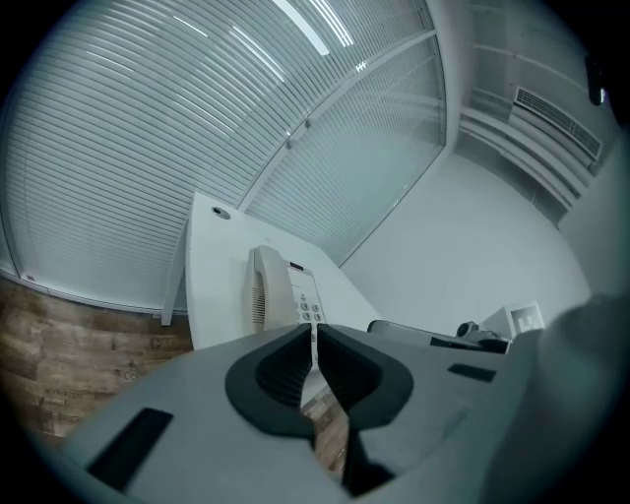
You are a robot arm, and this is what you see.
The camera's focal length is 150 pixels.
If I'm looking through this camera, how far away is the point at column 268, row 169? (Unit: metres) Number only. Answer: 0.503
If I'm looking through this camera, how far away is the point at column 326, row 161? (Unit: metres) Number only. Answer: 0.633
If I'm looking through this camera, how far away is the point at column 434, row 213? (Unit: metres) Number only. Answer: 1.108
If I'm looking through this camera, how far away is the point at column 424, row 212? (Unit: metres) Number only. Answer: 1.148
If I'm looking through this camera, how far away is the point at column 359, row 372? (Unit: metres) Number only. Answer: 0.062
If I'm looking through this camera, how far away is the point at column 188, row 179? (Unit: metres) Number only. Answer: 0.376
